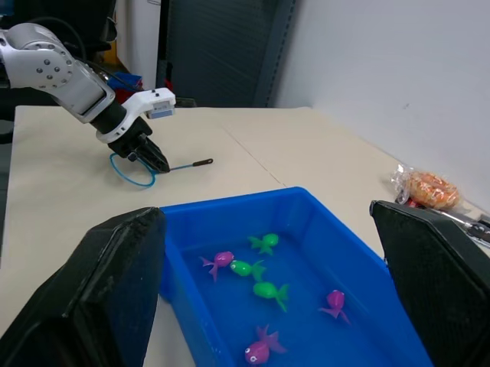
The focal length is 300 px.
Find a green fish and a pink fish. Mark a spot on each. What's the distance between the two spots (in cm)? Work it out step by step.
Green fish: at (266, 290), depth ≈ 30.0 cm
Pink fish: at (335, 300), depth ≈ 30.8 cm
Gap across the image ≈ 7.4 cm
Depth gap = 30.8 − 30.0 = 0.8 cm
Distance = √(gap across the image² + depth gap²) = √(7.4² + 0.8²) = 7.4 cm
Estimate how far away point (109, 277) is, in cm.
6.0
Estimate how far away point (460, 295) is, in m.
0.061
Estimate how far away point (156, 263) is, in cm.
8.7
